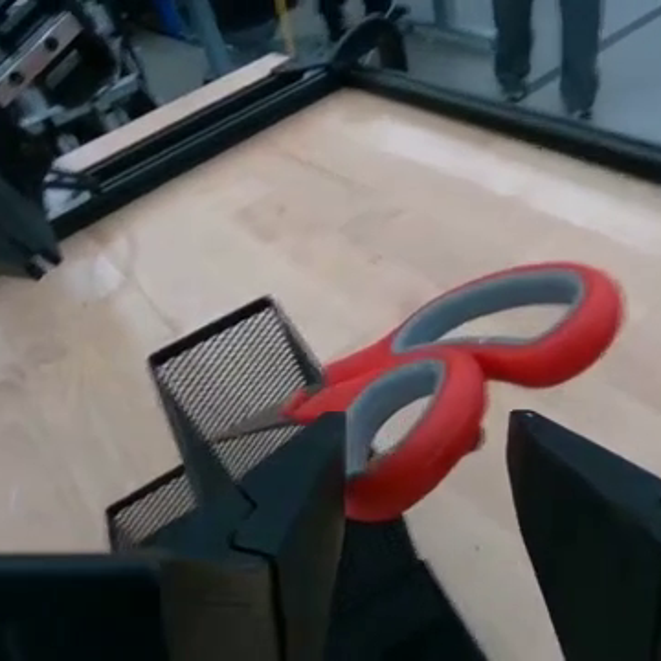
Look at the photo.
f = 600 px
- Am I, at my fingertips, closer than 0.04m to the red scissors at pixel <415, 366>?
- Yes
